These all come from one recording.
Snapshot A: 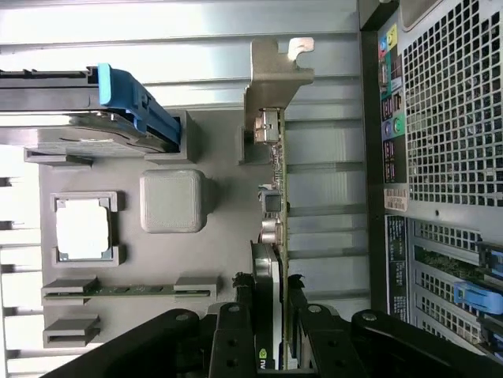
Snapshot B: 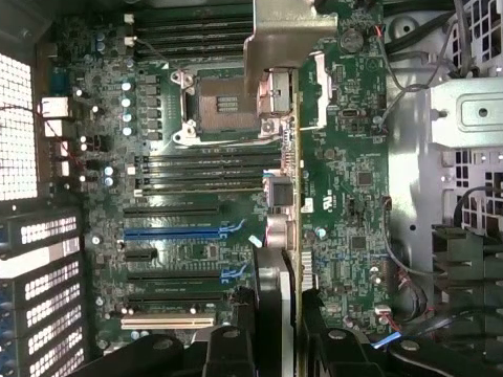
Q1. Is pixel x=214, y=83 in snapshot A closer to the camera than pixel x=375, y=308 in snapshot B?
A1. yes

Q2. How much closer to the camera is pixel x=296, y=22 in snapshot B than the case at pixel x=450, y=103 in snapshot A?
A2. 2.6 in

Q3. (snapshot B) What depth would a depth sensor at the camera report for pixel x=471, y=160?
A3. 13.8 in

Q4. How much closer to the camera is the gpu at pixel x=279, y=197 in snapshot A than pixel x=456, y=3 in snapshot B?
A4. 5.7 in

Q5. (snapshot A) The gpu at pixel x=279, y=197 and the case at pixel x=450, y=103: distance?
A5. 4.8 in

